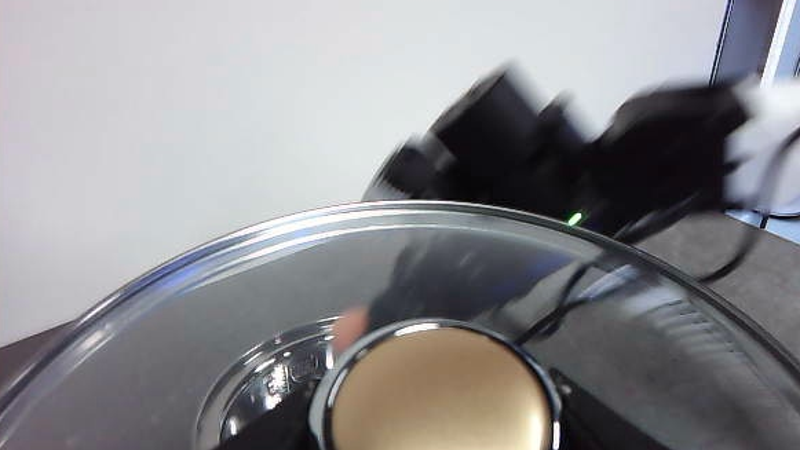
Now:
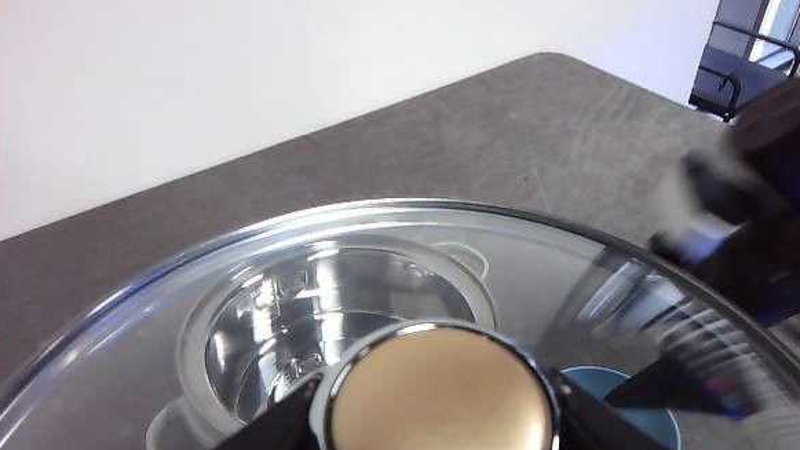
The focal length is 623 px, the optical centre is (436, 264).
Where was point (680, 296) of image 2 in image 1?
moved
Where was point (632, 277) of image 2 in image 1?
moved
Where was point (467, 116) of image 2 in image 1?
hidden
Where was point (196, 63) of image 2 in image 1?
[217, 168]
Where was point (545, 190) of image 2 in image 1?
hidden
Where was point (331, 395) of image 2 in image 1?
moved
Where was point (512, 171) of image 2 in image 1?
hidden
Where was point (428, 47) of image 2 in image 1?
hidden
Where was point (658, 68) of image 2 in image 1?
hidden
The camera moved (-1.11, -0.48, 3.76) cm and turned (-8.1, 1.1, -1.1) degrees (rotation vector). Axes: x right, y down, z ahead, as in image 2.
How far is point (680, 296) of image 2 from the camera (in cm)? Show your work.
In image 1: it moved, so can't triangulate
Depth ≈ 18.6 cm
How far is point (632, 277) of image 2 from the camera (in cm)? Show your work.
In image 1: it moved, so can't triangulate
Depth ≈ 19.1 cm
